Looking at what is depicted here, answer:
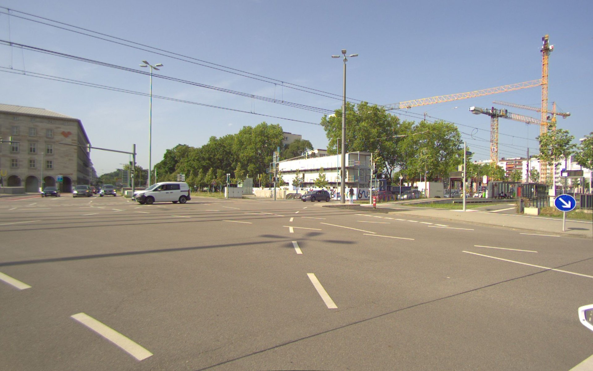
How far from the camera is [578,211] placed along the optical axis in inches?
783

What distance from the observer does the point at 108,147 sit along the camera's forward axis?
3464 centimetres

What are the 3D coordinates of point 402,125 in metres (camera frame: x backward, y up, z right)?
(-73.92, 14.61, 25.24)

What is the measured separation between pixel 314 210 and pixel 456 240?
385 inches

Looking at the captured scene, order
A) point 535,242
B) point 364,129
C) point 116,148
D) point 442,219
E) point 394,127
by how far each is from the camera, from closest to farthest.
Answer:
point 535,242 < point 442,219 < point 116,148 < point 364,129 < point 394,127

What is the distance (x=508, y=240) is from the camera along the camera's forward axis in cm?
916

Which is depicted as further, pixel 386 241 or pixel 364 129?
pixel 364 129

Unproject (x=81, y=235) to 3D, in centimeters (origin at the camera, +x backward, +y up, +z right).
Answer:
(-812, -123, -580)

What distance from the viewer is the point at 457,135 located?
237 ft

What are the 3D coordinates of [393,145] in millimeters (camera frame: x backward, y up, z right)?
(-72062, 9620, 22494)

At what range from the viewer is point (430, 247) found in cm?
779

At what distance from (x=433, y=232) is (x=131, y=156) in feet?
119

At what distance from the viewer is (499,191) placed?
49321 millimetres

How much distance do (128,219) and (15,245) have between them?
16.5 ft

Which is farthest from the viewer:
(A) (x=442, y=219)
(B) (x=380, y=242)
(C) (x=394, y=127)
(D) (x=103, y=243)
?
(C) (x=394, y=127)

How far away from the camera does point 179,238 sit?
7904mm

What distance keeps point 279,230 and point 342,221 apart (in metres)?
3.69

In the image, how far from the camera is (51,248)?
6590 mm

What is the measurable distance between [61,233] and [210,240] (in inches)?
171

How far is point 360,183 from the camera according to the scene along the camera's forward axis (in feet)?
201

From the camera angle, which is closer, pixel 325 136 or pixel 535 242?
pixel 535 242

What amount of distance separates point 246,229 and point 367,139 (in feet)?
209

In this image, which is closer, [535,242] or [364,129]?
[535,242]
